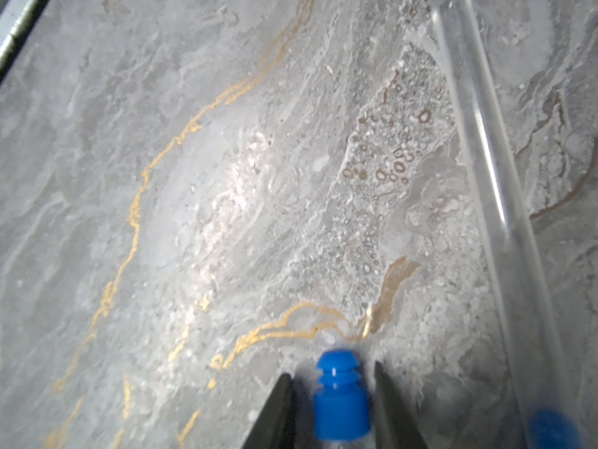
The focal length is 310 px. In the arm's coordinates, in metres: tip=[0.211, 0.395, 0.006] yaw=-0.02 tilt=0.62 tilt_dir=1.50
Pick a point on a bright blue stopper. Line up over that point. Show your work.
Bright blue stopper: pixel (340, 407)
Spot straight below the gripper: (340, 394)
Error right in the picture ≈ -0.001 m
Error up in the picture ≈ 0.000 m
Picture right, in the arm's axes = (cos(yaw), sin(yaw)) = (cos(-0.02), sin(-0.02)) = (1.000, -0.020)
Picture up, in the arm's axes = (-sin(yaw), cos(yaw)) = (0.020, 1.000)
Move = error right × picture right + error up × picture up = -0.001 × (1.000, -0.020) + 0.000 × (0.020, 1.000) = (-0.001, 0.000) m
Target = tip + move = (0.211, 0.395) + (-0.001, 0.000) = (0.210, 0.395) m
Length of the move = √((-0.001)² + 0.000²) = 0.001 m
Lined up already (within 0.02 m)? 0.001 < 0.02, so yes
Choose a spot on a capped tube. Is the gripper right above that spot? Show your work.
Capped tube: pixel (496, 190)
Spot straight below the gripper: (340, 394)
Error right in the picture ≈ 0.053 m
Error up in the picture ≈ 0.062 m
Picture right, in the arm's axes = (cos(yaw), sin(yaw)) = (cos(-0.02), sin(-0.02)) = (1.000, -0.020)
Picture up, in the arm's axes = (-sin(yaw), cos(yaw)) = (0.020, 1.000)
Move = error right × picture right + error up × picture up = 0.053 × (1.000, -0.020) + 0.062 × (0.020, 1.000) = (0.054, 0.061) m
Target = tip + move = (0.211, 0.395) + (0.054, 0.061) = (0.265, 0.456) m
Length of the move = √(0.054² + 0.061²) = 0.081 m
Lined up (within 0.02 m)? 0.081 ≥ 0.02, so no
